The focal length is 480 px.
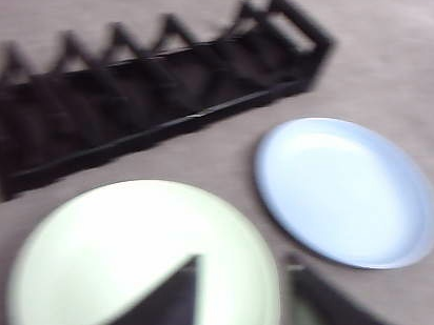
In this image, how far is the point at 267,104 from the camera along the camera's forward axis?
0.585 metres

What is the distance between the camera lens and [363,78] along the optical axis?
2.232ft

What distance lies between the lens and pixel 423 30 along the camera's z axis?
0.820 meters

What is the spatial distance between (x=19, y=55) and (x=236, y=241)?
250mm

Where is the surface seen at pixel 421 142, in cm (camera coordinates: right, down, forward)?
(26.8, -2.6, 61.6)

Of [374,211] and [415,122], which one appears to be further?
[415,122]

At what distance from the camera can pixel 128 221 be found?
16.64 inches

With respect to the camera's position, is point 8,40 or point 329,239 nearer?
point 329,239

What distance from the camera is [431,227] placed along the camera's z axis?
0.513 metres

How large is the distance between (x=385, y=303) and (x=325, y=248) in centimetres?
7.4

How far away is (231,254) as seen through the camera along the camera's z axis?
0.421m

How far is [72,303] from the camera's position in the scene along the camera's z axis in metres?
0.372

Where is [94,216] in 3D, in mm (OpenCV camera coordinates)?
(-103, 46, 409)

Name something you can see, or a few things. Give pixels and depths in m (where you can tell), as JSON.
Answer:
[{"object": "green plate", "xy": [141, 289]}, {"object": "rack", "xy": [135, 88], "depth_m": 0.523}, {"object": "blue plate", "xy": [348, 189], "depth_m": 0.524}]

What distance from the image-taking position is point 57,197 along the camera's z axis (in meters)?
0.434

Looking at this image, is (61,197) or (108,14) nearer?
(61,197)

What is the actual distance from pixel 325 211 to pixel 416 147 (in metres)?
0.195

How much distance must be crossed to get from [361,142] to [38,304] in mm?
399
